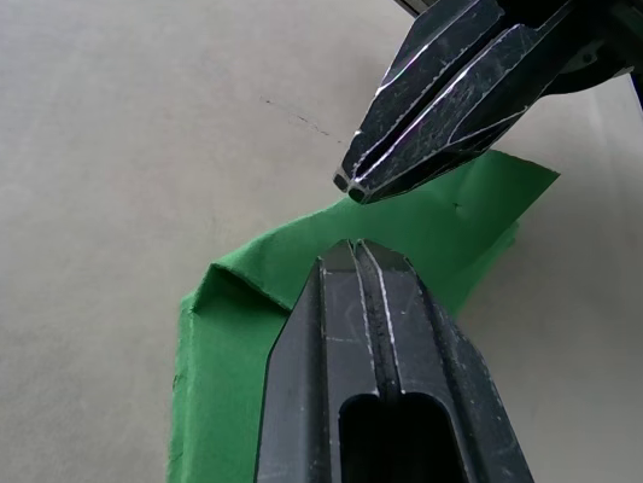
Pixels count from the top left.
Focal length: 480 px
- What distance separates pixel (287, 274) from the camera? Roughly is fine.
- Its depth is about 0.10 meters.
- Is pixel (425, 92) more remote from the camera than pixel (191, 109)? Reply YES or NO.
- NO
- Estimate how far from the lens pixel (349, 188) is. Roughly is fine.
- Roughly 0.09 meters.
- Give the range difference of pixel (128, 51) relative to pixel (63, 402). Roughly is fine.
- Something like 0.05 meters.
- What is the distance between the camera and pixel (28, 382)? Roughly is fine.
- Its depth is about 0.08 meters.
